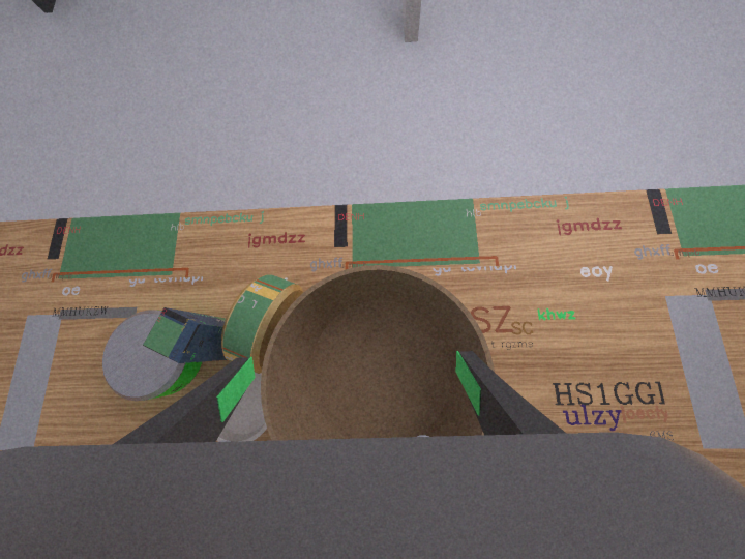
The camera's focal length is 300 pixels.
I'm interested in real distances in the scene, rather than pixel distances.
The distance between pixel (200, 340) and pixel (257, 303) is 4.9 cm.
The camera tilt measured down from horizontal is 76 degrees.
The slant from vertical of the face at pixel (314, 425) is 12 degrees.
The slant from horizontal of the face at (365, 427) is 0 degrees.
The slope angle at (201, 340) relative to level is 90 degrees.
